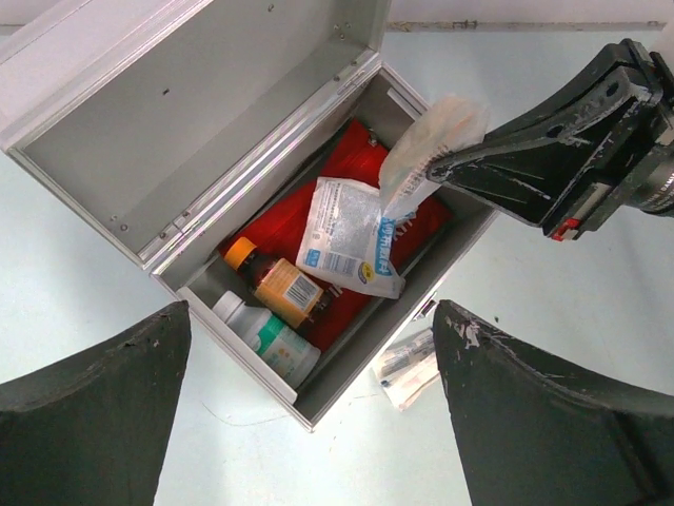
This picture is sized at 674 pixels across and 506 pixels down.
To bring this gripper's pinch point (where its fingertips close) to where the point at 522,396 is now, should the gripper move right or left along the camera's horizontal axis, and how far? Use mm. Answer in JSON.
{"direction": "right", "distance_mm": 44}

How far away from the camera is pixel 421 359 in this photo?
449mm

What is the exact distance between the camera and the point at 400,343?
0.454 metres

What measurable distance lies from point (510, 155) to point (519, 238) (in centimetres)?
24.8

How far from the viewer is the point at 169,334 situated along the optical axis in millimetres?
124

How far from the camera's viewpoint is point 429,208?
44.2 cm

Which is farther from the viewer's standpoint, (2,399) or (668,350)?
(668,350)

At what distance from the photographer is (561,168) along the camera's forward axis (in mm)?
277

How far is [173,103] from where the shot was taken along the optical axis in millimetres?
266

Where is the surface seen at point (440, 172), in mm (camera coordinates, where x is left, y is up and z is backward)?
(-68, 53, -302)

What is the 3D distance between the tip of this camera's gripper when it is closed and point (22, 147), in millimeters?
121

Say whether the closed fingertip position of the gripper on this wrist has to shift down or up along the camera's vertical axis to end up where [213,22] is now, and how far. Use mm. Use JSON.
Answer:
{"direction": "up", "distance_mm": 143}

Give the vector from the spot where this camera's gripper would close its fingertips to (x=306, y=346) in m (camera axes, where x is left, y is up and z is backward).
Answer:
(0.018, -0.062, -0.247)

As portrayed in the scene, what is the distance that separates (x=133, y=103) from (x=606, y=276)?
20.11 inches

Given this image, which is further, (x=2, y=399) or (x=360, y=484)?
(x=360, y=484)

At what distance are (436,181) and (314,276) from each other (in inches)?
6.08

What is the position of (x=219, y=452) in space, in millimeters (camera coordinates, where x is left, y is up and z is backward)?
(106, -179, -401)

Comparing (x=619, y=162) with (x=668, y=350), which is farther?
(x=668, y=350)

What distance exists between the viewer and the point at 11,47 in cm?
16.8

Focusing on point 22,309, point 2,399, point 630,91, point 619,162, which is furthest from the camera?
point 22,309

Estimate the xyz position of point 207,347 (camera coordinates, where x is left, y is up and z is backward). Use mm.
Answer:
(120, -88, -416)

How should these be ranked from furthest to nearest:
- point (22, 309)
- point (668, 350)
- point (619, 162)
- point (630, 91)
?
1. point (668, 350)
2. point (22, 309)
3. point (619, 162)
4. point (630, 91)

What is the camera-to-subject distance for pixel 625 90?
0.228m

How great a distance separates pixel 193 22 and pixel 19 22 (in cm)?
35.2

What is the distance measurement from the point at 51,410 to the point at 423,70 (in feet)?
1.746

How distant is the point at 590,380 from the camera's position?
85 mm

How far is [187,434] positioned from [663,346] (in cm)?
51.6
